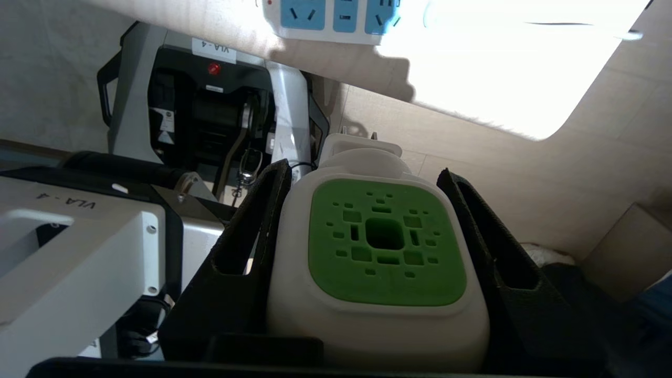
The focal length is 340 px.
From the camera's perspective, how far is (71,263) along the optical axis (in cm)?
31.3

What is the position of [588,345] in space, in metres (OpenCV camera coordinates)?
(0.048, 0.030, 0.064)

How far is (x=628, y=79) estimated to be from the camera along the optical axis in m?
1.025

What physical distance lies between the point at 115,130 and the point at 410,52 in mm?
916

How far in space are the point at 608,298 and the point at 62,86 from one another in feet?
6.308

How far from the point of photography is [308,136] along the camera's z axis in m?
0.928

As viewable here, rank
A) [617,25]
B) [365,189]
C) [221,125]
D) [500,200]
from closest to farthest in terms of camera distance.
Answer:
1. [365,189]
2. [617,25]
3. [221,125]
4. [500,200]

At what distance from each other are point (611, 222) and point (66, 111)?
6.682 ft

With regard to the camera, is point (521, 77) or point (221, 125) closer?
point (521, 77)

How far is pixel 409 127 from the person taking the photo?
3.803 feet

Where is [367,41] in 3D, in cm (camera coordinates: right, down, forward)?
(2.6, -12.3, 28.0)

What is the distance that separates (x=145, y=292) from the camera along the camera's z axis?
0.456 metres

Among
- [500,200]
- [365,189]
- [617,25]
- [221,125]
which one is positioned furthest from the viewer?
[500,200]

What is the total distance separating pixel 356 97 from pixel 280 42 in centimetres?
83.2

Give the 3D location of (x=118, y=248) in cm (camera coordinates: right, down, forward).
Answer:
(-23.9, 6.5, 37.1)

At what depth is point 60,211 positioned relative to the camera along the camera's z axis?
14.80 inches

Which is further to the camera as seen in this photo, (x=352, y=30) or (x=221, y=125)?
(x=221, y=125)

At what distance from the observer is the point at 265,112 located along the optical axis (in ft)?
3.093

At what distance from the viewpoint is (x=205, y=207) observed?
1.438ft

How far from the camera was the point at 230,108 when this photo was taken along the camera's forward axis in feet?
2.965

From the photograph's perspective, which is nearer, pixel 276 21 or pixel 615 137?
pixel 276 21

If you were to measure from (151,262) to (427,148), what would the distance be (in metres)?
0.973

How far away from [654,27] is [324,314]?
134.3 cm
